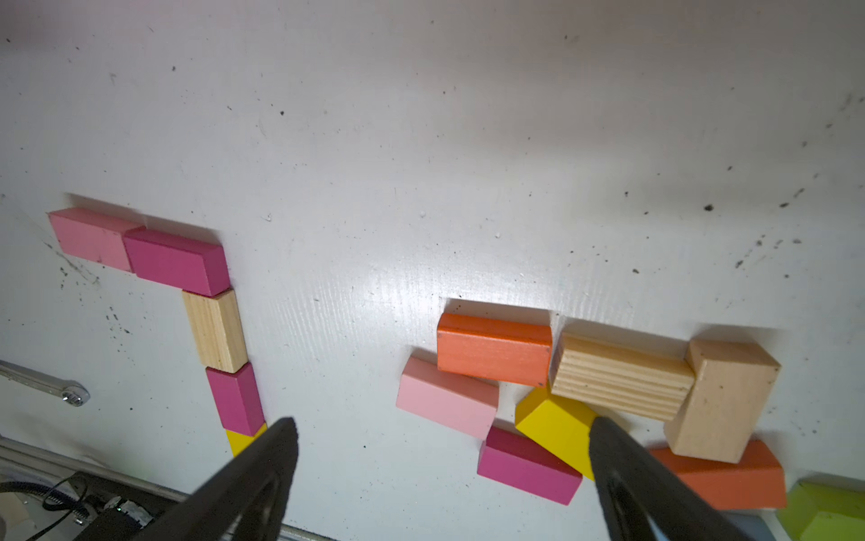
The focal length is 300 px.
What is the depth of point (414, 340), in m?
0.186
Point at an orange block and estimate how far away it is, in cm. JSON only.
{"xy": [746, 485], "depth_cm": 16.0}
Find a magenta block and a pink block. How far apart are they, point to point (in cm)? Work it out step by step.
Magenta block: pixel (178, 262), depth ≈ 18.6 cm
Pink block: pixel (452, 399), depth ≈ 17.8 cm
Offset in the image plane ≈ 18.4 cm
Depth offset = 18.6 − 17.8 = 0.8 cm
Straight-line distance = √(offset in the image plane² + depth offset²) = √(18.4² + 0.8²) = 18.4 cm
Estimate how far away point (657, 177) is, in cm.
13.0
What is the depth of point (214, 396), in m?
0.235
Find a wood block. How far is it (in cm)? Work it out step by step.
Pixel: (710, 429)
Opposite edges: (703, 458), (738, 343)
Span in the image = √((738 − 703)² + (458 − 343)²) = 120 px
Physical span ≈ 6.0 cm
Distance from the camera = focal length × physical span / span in the image = 300 × 6.0 / 120 = 15.0 cm
